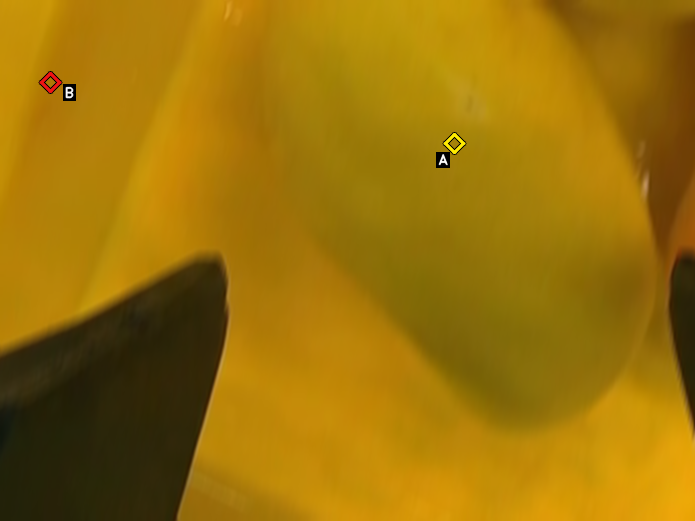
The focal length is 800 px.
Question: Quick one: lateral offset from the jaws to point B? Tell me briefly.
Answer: Approximately 6.9 cm to the left.

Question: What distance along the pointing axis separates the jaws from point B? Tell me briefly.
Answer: Around 1.9 cm forward.

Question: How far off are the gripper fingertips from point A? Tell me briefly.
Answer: approx 2.8 cm

